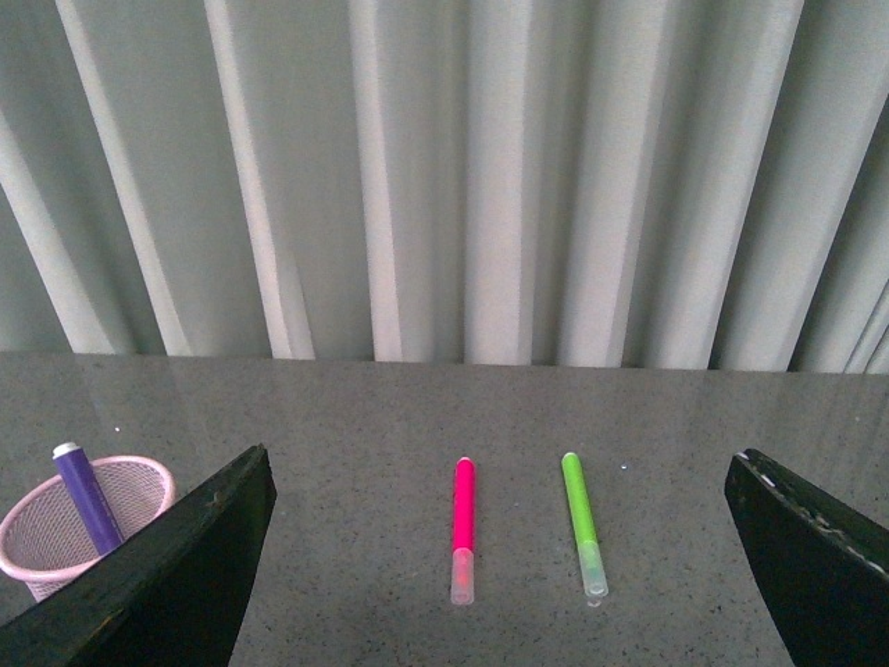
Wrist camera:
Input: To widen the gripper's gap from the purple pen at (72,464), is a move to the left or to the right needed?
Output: right
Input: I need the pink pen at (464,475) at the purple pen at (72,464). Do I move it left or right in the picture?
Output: left
